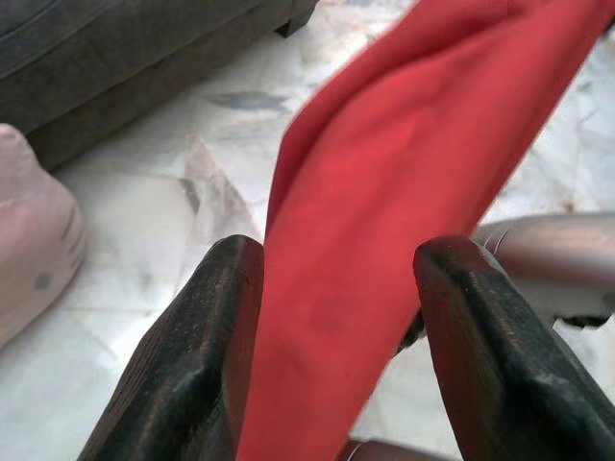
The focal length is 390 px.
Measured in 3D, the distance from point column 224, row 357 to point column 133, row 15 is 68 cm.
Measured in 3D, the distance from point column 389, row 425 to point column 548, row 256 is 59 cm.
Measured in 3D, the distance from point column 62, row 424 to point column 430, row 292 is 73 cm.
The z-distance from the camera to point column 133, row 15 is 59 cm.
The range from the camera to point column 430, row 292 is 9 cm.
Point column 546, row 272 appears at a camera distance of 31 cm.
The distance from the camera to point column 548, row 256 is 31 cm.
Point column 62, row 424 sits 61 cm from the camera.
